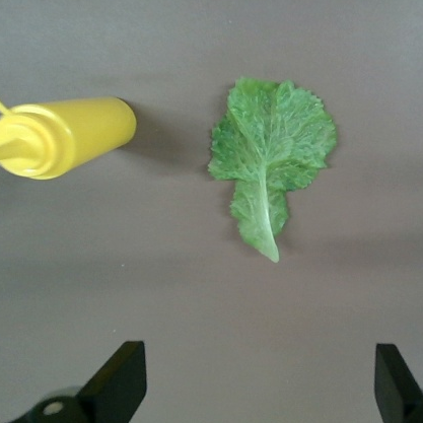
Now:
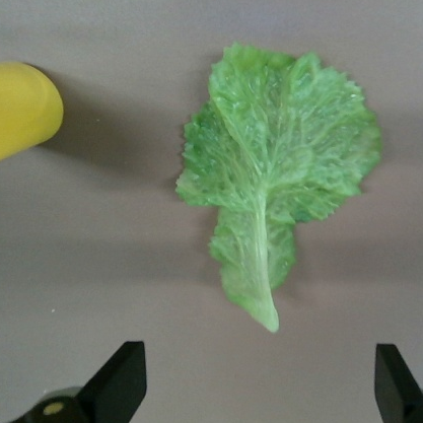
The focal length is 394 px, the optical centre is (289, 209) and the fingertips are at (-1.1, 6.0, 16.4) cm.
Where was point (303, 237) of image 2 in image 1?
[292, 201]
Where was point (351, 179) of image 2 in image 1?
[319, 156]
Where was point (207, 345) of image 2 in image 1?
[230, 286]
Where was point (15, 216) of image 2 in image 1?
[99, 196]
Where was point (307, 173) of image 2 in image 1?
[290, 154]
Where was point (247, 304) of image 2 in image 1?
[256, 244]
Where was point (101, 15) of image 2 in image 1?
[161, 66]
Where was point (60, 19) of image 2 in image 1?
[136, 70]
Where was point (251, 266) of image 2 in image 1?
[258, 217]
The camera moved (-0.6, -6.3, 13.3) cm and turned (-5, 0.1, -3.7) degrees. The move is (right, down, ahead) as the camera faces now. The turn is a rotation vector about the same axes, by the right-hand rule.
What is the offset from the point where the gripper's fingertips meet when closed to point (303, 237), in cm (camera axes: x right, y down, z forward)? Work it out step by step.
Same point in image 1: (292, 201)
Lens distortion: small
Without the rotation = (292, 201) rotated by (5, -0.1, 3.7) degrees = (293, 167)
Parallax in y = 167 − 237 = -70 px
Pixels from centre = 167 − 209 = -42 px
Depth = (focal length × move down − pixels from centre × move ahead) ÷ parallax = (394 × (-6.3) − (-42) × 13.3) ÷ (-70) = (-2482.2 − (-558.6)) ÷ (-70) = -1923.6 ÷ (-70) = 27.5 cm
Right of the camera = (x − centre x) × depth ÷ focal length = (303 − 289) × 27.5 ÷ 394 = 1.0 cm
Down from the camera = (y − centre y) × depth ÷ focal length = (237 − 209) × 27.5 ÷ 394 = 2.0 cm
Offset = (right, down, depth) − fingertips = (1.0, 2.0, 27.5) − (-1.1, 6.0, 16.4) = (2.1, -4.0, 11.1) cm
If I closed now, would that point be between the fingertips? no
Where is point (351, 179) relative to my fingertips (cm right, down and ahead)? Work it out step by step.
Same point in image 1: (319, 156)
Lens distortion: small
Without the rotation = (319, 156) rotated by (5, -0.1, 3.7) degrees = (323, 123)
Parallax in y = 123 − 179 = -56 px
Pixels from centre = 123 − 209 = -86 px
Depth = (focal length × move down − pixels from centre × move ahead) ÷ parallax = (394 × (-6.3) − (-86) × 13.3) ÷ (-56) = (-2482.2 − (-1143.8)) ÷ (-56) = -1338.4 ÷ (-56) = 23.9 cm
Right of the camera = (x − centre x) × depth ÷ focal length = (351 − 289) × 23.9 ÷ 394 = 3.8 cm
Down from the camera = (y − centre y) × depth ÷ focal length = (179 − 209) × 23.9 ÷ 394 = -1.8 cm
Offset = (right, down, depth) − fingertips = (3.8, -1.8, 23.9) − (-1.1, 6.0, 16.4) = (4.9, -7.8, 7.5) cm
If I closed now, would that point be between the fingertips? no
